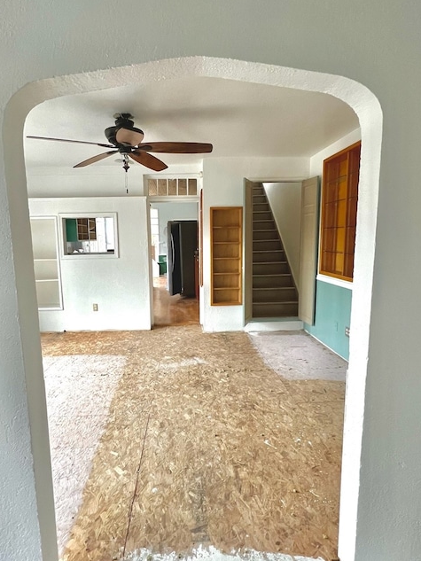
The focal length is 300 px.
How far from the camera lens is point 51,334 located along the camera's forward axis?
441 centimetres

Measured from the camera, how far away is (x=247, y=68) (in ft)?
3.15

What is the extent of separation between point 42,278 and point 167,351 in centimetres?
242

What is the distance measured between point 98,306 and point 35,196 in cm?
195

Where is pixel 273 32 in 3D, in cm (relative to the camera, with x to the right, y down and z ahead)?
(19, -76, 91)

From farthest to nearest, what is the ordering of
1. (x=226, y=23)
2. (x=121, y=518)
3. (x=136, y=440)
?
(x=136, y=440), (x=121, y=518), (x=226, y=23)

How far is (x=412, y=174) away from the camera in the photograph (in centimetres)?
101

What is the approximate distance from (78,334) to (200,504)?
11.4ft

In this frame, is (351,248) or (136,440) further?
(351,248)

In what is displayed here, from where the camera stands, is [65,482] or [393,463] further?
[65,482]

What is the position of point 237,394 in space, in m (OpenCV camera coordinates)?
(0.23, 1.03, 2.72)

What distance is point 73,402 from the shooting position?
2542 millimetres

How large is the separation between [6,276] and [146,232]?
143 inches

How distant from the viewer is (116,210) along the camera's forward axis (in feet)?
14.2

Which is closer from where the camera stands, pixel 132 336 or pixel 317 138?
pixel 317 138

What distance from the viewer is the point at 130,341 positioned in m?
4.09

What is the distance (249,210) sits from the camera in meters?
4.28

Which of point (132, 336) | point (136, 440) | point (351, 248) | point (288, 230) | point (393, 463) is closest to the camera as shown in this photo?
point (393, 463)

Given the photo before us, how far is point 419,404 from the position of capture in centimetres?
113

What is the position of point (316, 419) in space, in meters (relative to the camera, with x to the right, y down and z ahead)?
(0.81, 1.08, 2.38)

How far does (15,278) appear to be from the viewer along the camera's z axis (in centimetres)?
92

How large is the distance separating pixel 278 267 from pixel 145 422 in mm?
3868

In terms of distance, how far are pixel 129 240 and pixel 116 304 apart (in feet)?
3.37
